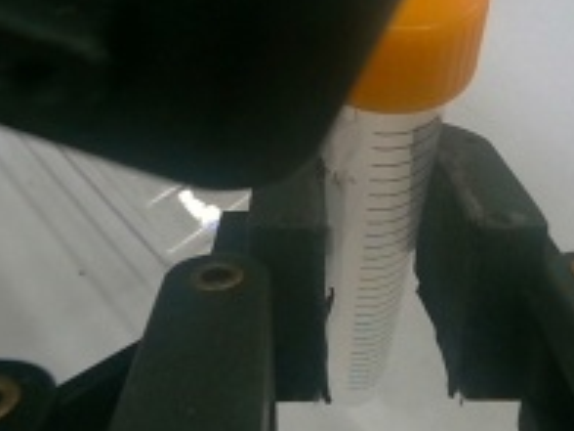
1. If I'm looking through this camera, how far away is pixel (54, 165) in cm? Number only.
23.1
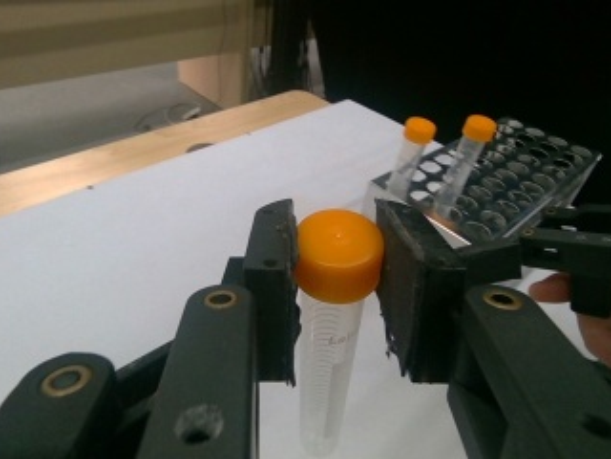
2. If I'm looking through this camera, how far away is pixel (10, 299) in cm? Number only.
29.0
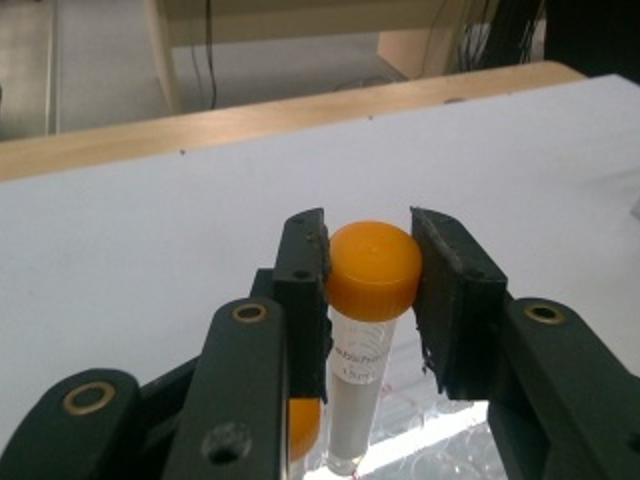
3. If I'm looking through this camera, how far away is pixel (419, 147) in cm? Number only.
43.4
